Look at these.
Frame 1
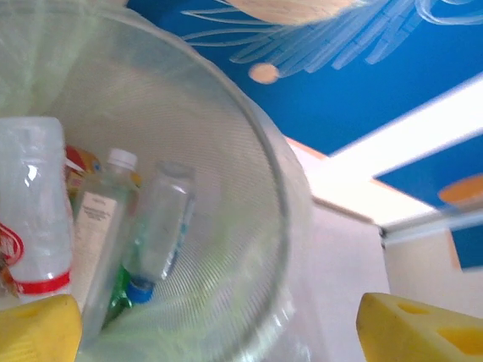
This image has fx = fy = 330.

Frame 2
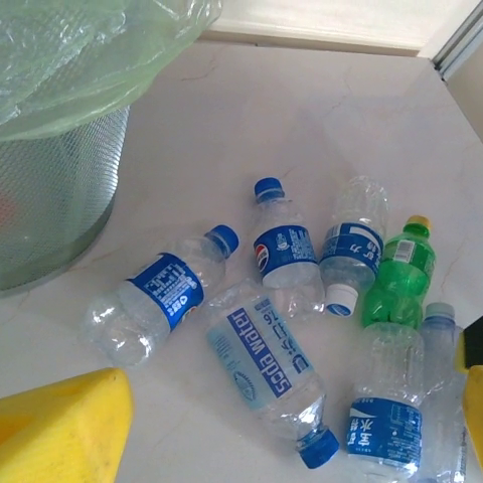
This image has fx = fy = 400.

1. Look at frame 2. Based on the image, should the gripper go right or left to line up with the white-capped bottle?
right
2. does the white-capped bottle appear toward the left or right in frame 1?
left
